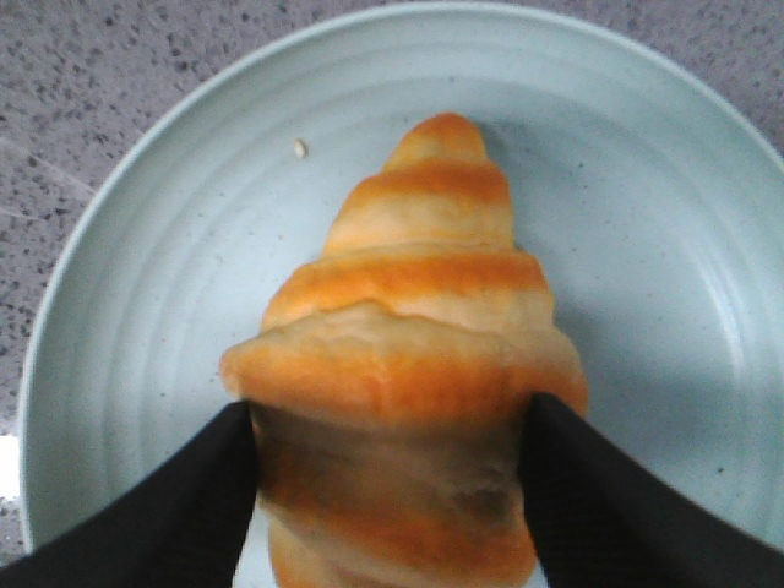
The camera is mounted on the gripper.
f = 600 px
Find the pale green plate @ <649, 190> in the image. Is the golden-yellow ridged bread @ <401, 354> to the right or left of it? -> left
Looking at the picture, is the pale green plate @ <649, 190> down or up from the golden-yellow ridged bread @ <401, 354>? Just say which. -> up
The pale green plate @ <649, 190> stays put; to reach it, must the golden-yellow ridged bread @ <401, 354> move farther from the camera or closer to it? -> farther
